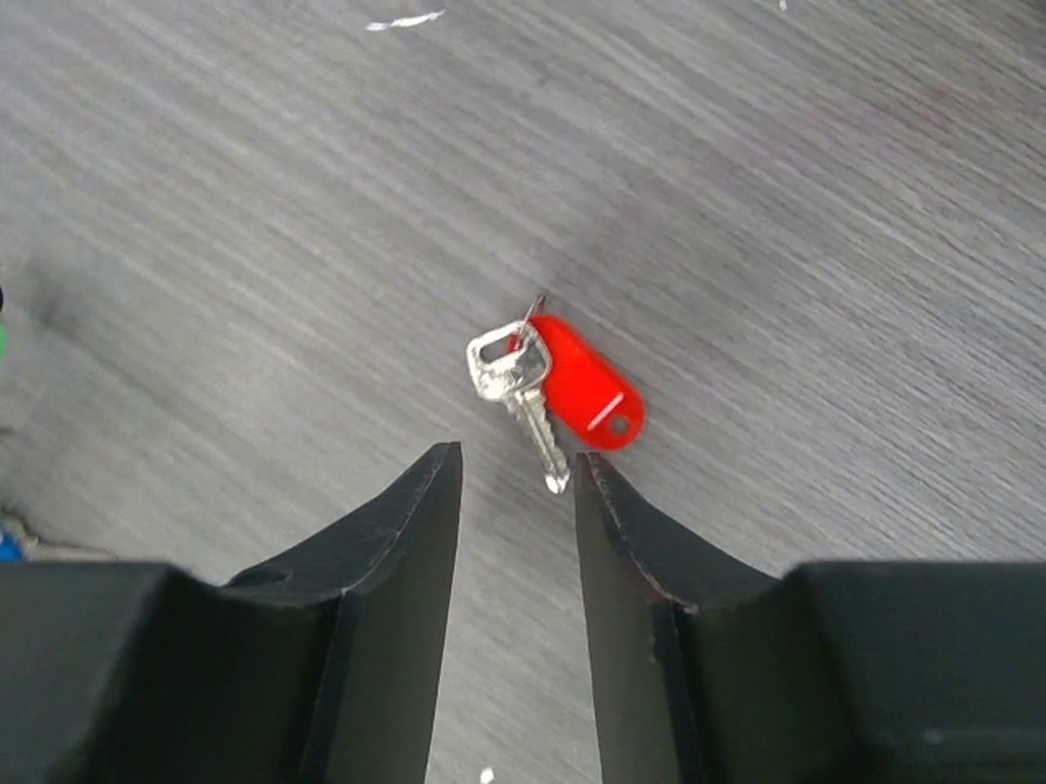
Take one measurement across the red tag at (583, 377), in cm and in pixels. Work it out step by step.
Physical span ≈ 2.2 cm
Edge pixels: (551, 410), (603, 358)
Apparent span = sqrt((603 - 551)^2 + (410 - 358)^2) = 74 px
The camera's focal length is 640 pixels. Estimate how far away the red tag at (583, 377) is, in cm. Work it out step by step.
Depth = focal length * physical span / apparent span = 640 * 2.2 / 74 = 19.0 cm
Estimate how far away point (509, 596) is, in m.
0.20
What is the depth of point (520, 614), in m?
0.20
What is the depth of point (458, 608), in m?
0.20
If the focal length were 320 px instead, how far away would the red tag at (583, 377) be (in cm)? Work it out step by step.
Depth = focal length * physical span / apparent span = 320 * 2.2 / 74 = 9.5 cm
